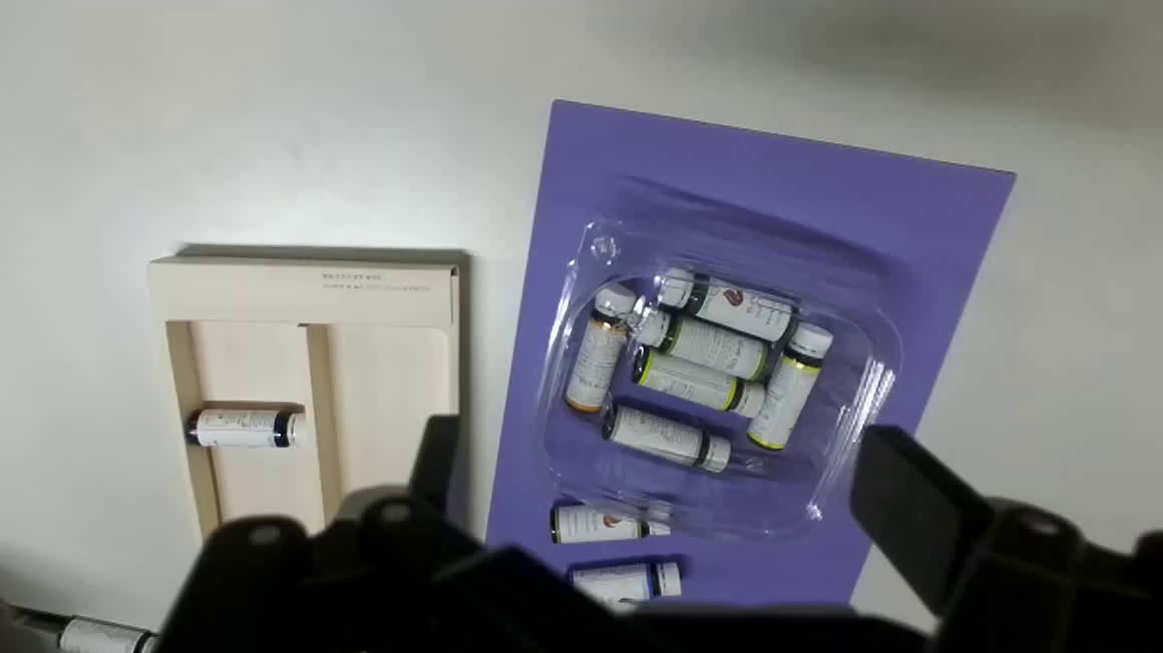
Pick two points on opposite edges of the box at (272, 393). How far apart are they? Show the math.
True span ~ 18.4 cm
Opposite edges: (171, 393), (460, 393)
Apparent span = 460 - 171 = 289 px
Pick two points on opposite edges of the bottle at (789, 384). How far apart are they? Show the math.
True span ~ 8.1 cm
Opposite edges: (761, 447), (817, 326)
Apparent span = sqrt((817 - 761)**2 + (447 - 326)**2) = 133 px
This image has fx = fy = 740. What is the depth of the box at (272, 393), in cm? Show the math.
Depth = focal length * true span / apparent span = 740 * 18.4 / 289 = 47.1 cm
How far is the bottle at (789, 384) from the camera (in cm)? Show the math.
Depth = focal length * true span / apparent span = 740 * 8.1 / 133 = 45.1 cm
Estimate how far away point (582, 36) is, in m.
0.39
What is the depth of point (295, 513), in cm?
52.0
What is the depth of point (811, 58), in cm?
38.9
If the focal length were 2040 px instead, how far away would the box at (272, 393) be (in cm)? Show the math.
Depth = focal length * true span / apparent span = 2040 * 18.4 / 289 = 129.9 cm
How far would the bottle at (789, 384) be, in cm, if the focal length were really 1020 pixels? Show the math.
Depth = focal length * true span / apparent span = 1020 * 8.1 / 133 = 62.1 cm
